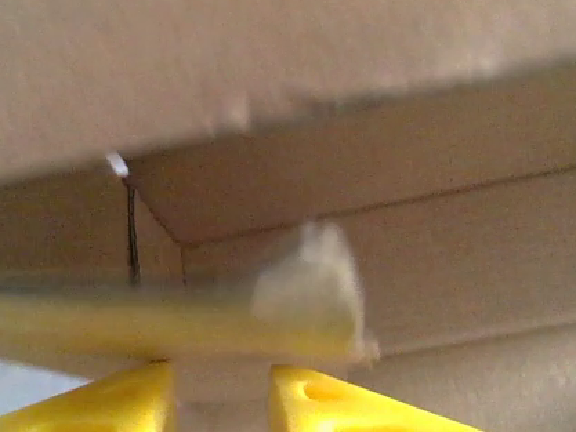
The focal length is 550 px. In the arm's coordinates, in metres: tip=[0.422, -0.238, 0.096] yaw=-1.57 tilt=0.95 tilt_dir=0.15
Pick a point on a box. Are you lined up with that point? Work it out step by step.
Box: at (199, 24)
Where the gripper would land if it went straight down: (222, 391)
Error right in the image ~ 0.012 m, ignoring height (the point only appears left of the landing spot because of the viewpoint)
Error up in the image ~ 0.015 m
Image right, in the arm's axes = (cos(yaw), sin(yaw)) = (cos(-1.57), sin(-1.57)) = (0.001, -1.000)
Image up, in the arm's axes = (-sin(yaw), cos(yaw)) = (1.000, 0.001)
Move = error right * image right + error up * image up = 0.012 * (0.001, -1.000) + 0.015 * (1.000, 0.001) = (0.015, -0.012) m
Goal = tip + move = (0.422, -0.238) + (0.015, -0.012) = (0.437, -0.250) m
Distance to move = sqrt(0.015**2 + (-0.012)**2) = 0.019 m
Lined up (within 0.02 m)? 0.019 < 0.02, so yes
